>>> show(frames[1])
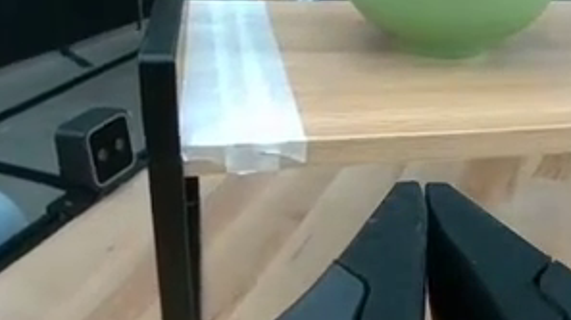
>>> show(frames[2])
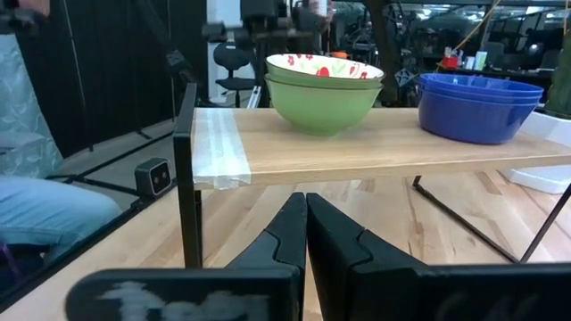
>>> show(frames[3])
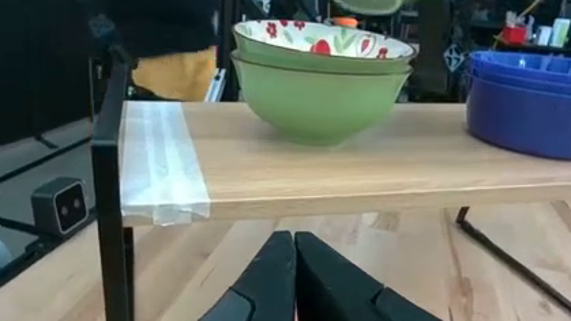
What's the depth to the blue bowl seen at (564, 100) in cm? 29.8 centimeters
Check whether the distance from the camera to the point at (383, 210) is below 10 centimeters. no
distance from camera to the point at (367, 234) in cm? 48.8 centimeters
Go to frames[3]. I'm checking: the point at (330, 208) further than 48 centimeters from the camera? no
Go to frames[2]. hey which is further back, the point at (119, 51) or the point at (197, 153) the point at (119, 51)
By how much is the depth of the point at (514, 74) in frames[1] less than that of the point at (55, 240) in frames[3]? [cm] 14.4 centimeters
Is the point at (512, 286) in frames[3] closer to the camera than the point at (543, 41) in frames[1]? no
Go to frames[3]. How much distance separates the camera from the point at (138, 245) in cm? 42.8 centimeters
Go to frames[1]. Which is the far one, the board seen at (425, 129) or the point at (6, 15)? the point at (6, 15)
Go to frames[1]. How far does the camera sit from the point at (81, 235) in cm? 42.5 centimeters
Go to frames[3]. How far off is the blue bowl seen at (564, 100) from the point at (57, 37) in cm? 305.7 centimeters
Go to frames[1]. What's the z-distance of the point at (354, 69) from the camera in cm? 27.6 centimeters
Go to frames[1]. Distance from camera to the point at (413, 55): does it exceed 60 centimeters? no
